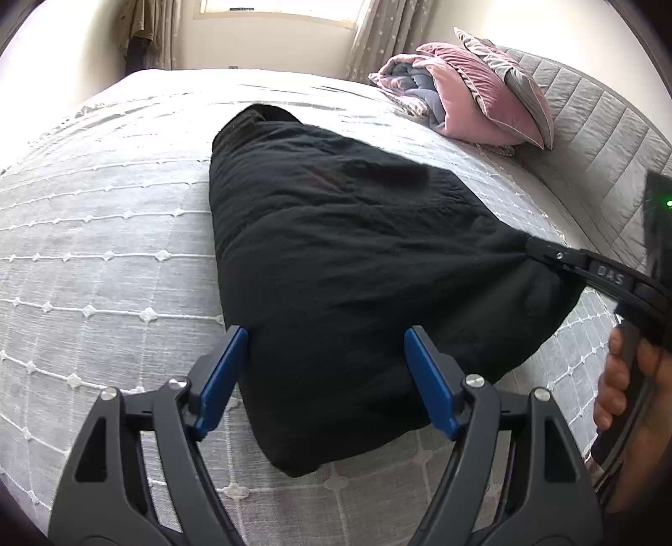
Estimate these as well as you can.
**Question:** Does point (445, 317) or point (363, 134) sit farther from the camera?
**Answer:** Point (363, 134)

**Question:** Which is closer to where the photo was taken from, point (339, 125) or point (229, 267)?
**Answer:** Point (229, 267)

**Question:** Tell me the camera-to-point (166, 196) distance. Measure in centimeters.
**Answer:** 28.4 centimetres

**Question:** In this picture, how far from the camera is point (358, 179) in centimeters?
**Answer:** 22.5 centimetres

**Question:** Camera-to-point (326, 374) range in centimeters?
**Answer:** 12.0 centimetres

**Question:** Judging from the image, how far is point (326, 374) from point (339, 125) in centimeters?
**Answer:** 61.6 centimetres

